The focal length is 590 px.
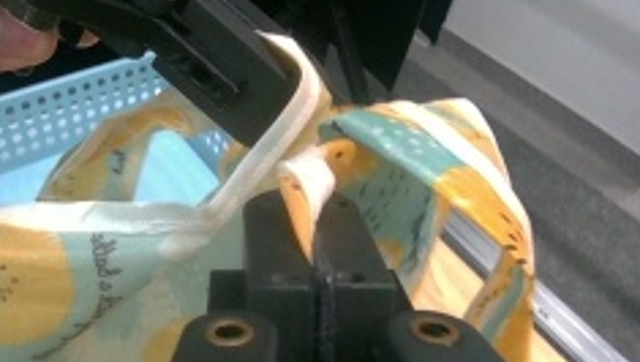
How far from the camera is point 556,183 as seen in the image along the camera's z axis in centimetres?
164.9

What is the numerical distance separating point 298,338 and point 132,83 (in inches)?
21.26

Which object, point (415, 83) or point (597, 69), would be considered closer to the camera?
point (597, 69)

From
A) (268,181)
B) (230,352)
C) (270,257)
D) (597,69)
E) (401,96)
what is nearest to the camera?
(230,352)

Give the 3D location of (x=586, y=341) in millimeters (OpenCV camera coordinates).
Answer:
(545, 334, 1291)

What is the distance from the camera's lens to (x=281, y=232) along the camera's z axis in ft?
0.32

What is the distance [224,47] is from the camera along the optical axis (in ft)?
0.46

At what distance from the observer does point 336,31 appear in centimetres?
157.9

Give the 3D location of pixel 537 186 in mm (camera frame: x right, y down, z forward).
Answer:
(561, 16, 1633)

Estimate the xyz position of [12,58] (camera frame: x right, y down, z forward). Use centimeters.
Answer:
(-7.6, -3.1, 13.9)

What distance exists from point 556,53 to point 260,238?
1.81 meters

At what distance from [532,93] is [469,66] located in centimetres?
22.7

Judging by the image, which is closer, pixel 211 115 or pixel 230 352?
pixel 230 352

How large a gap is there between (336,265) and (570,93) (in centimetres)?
182.8

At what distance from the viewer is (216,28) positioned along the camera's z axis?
5.45 inches

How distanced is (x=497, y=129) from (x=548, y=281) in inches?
20.59

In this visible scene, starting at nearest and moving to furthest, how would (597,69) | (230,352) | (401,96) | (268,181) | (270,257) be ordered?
(230,352) < (270,257) < (268,181) < (597,69) < (401,96)

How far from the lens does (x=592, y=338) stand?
1298 mm

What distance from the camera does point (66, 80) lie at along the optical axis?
0.52m

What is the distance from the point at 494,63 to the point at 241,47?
186.9 centimetres

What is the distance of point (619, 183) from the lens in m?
1.68

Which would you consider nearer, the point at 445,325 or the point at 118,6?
the point at 445,325

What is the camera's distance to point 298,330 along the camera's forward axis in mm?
80
